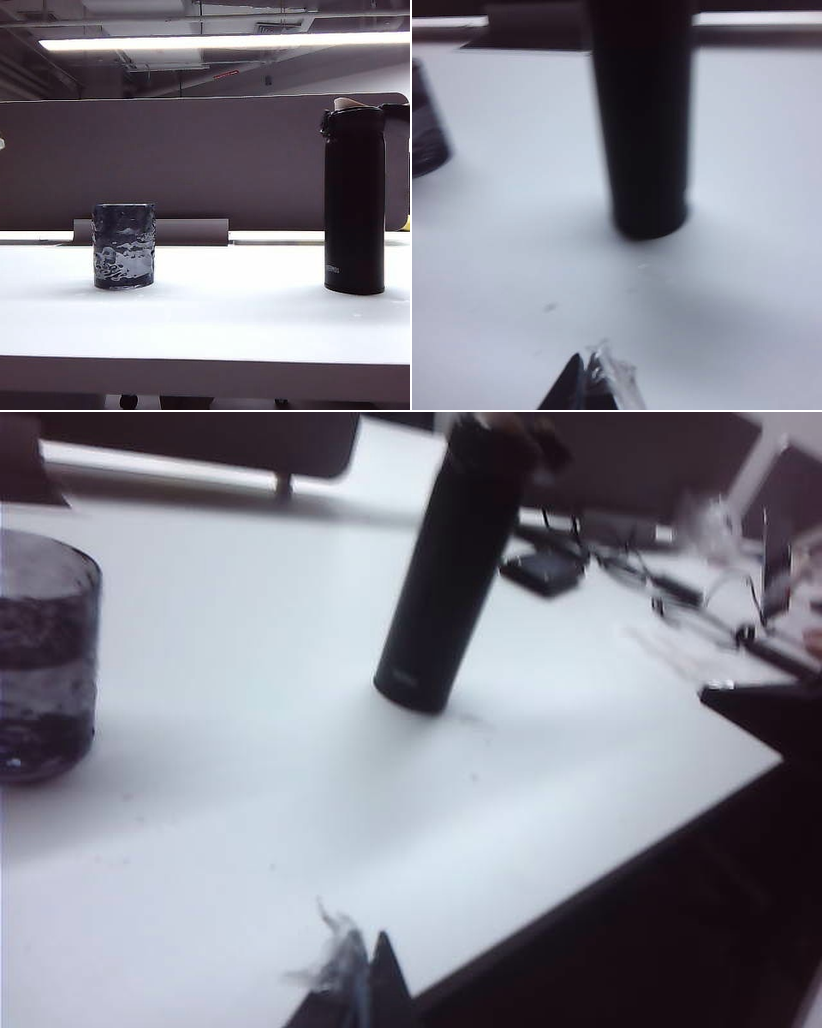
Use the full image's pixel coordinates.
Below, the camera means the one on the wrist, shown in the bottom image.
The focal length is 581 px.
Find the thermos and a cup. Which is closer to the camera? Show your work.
Thermos: pixel (454, 566), depth ≈ 40.9 cm
Cup: pixel (45, 657), depth ≈ 25.8 cm
Compare the depths: 25.8 < 40.9
Closer: cup
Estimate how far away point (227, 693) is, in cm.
40.3
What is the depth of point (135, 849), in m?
0.278
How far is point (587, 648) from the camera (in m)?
0.717
